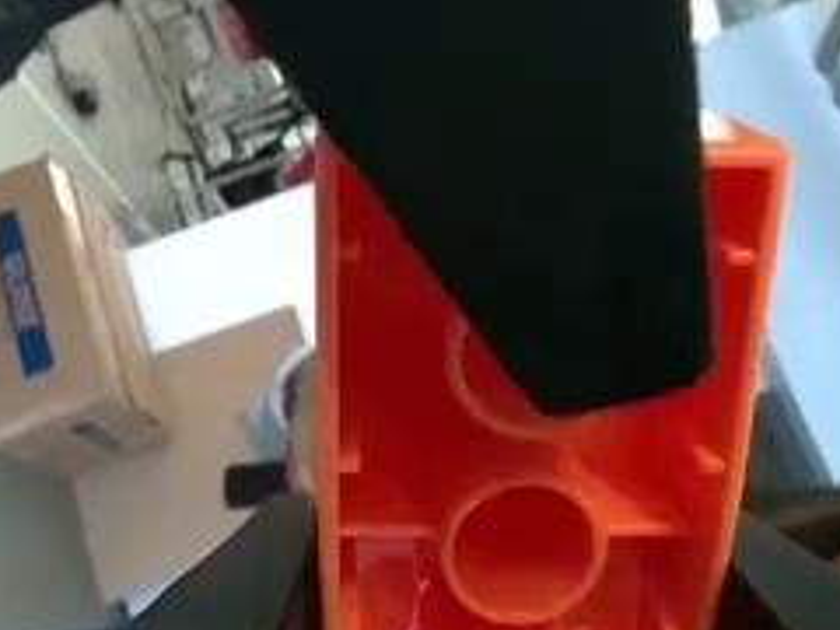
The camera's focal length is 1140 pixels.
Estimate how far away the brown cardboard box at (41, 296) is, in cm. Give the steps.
True size ≈ 89.4 cm
Edges: (9, 172), (87, 470)
Apparent size = sqrt((87 - 9)^2 + (470 - 172)^2) = 308 px
Distance = focal length * true size / apparent size = 1140 * 89.4 / 308 = 330.9 cm
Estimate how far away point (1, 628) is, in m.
2.692
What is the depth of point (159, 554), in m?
3.423
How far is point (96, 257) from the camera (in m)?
3.356
